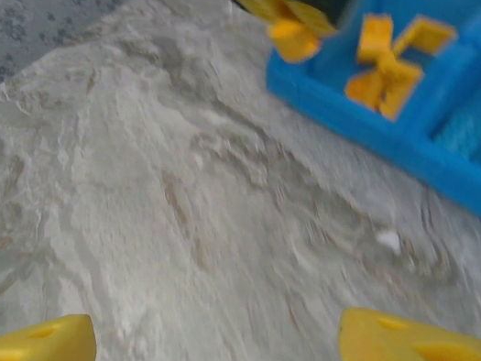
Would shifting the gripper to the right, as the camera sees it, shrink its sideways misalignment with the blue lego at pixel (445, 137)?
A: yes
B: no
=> A: yes
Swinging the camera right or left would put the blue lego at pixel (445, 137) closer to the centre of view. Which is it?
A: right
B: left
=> A: right
